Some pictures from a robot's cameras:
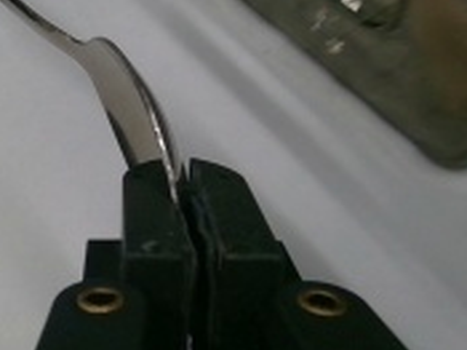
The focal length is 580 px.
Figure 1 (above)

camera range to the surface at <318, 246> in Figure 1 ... 171 millimetres
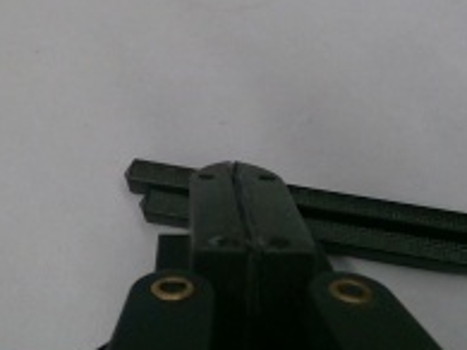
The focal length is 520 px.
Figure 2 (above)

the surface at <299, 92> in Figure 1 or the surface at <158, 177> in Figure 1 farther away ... The surface at <299, 92> in Figure 1
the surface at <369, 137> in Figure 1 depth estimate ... 190 millimetres
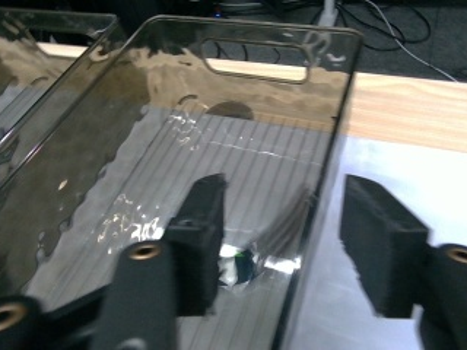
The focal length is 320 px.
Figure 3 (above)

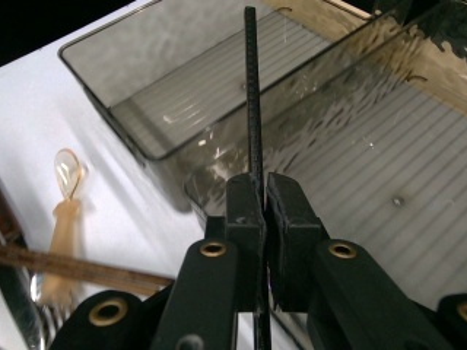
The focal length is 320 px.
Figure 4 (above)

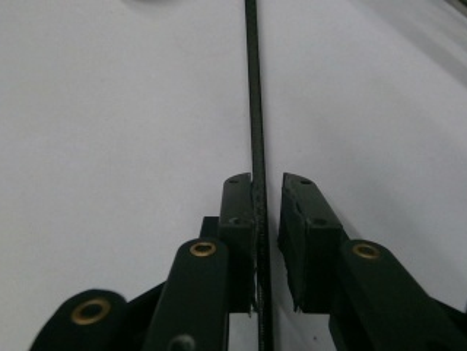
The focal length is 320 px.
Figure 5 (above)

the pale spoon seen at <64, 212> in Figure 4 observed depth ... 246 millimetres
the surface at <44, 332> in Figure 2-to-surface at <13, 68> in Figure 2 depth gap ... 28 millimetres
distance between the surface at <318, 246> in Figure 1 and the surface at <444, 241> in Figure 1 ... 33 millimetres
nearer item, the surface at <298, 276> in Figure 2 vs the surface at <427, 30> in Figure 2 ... The surface at <298, 276> in Figure 2
